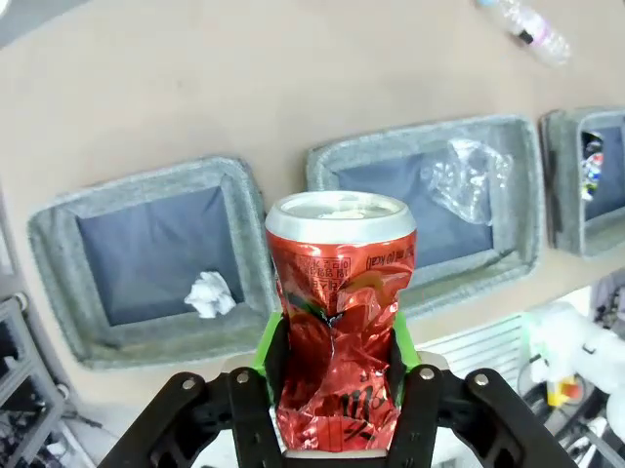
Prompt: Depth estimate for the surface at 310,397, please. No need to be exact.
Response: 0.12 m

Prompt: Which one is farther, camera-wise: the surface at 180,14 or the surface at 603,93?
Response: The surface at 603,93

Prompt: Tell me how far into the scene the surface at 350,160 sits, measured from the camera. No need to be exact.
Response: 0.42 m

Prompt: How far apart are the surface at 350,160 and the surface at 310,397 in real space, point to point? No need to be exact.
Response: 0.34 m

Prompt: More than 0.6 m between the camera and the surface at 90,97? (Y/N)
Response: N

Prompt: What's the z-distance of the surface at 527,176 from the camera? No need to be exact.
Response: 0.41 m

